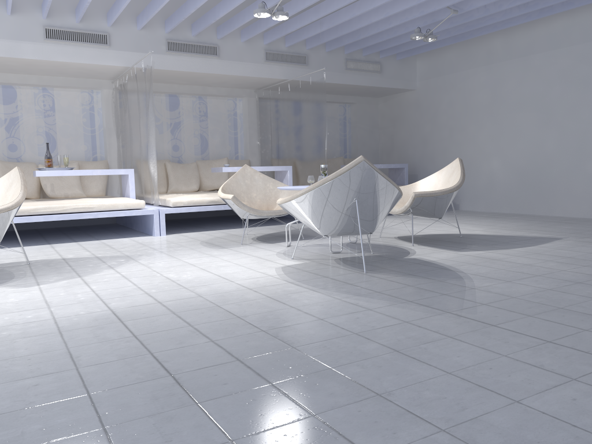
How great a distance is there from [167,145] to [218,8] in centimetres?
257

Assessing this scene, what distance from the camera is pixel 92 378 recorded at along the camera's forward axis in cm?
170

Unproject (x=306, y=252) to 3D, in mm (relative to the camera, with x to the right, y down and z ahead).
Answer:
(88, 254, 4202)

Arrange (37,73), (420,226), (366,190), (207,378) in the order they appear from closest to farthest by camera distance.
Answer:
(207,378) → (366,190) → (420,226) → (37,73)

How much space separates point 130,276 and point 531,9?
5.39 m

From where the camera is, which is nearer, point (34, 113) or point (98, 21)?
point (98, 21)

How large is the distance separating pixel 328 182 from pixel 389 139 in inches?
251

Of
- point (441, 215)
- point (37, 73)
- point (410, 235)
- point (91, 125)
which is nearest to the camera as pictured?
point (441, 215)

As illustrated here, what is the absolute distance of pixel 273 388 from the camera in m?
1.58

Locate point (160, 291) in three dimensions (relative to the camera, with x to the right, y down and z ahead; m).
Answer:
(-0.78, 0.40, 2.94)

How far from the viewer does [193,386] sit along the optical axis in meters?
1.61

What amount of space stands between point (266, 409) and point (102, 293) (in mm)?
1810

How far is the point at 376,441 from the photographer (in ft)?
4.13

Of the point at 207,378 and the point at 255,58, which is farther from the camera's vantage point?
the point at 255,58

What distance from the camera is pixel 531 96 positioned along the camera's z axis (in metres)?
6.90

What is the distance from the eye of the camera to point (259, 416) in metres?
1.40

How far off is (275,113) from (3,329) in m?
5.93

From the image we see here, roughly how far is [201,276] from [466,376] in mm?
2083

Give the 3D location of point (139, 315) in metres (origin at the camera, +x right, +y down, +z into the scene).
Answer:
(-0.74, 0.45, 2.44)

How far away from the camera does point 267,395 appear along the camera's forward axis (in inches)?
60.5

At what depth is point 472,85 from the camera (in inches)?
304

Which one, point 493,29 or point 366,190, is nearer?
point 366,190

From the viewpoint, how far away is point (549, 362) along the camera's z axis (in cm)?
174
